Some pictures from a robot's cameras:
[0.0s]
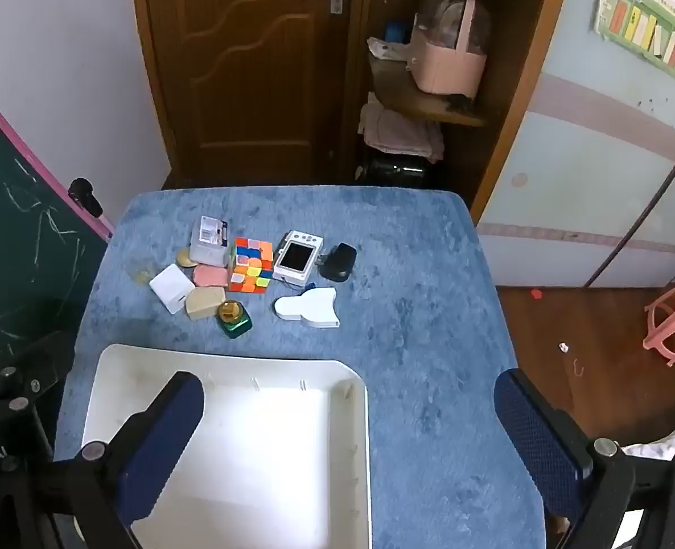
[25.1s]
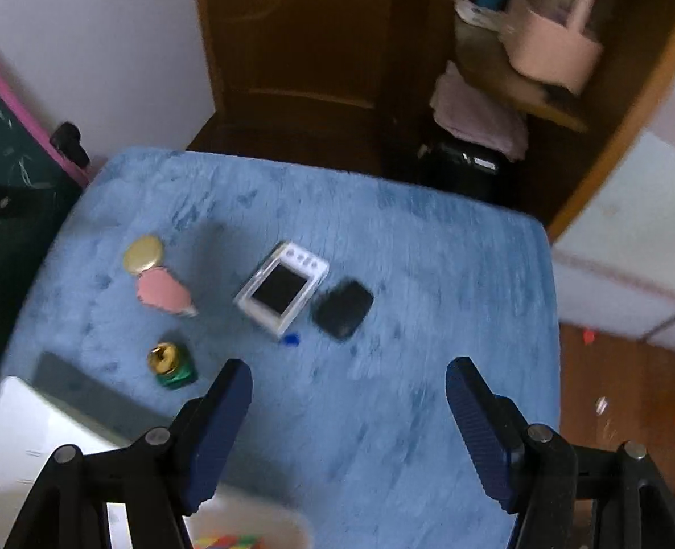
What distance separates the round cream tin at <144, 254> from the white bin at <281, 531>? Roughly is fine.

Approx. 0.32 metres.

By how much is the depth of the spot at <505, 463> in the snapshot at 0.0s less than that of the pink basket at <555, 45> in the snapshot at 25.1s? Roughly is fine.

0.11 metres.

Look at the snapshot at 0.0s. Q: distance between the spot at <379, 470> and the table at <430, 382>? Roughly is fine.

Approx. 0.13 metres.

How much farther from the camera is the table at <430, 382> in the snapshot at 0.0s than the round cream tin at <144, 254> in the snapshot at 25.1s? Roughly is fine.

0.08 metres.

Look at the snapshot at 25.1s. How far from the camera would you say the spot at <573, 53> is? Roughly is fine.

Approx. 0.47 metres.

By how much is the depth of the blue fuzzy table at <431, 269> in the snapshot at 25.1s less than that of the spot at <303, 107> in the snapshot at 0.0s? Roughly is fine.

0.99 metres.

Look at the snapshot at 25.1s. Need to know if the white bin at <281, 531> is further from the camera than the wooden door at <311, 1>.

No.

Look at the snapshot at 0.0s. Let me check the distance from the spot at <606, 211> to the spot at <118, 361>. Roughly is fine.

Approx. 1.42 metres.

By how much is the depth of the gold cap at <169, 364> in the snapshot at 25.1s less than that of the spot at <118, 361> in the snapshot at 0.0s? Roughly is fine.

0.08 metres.

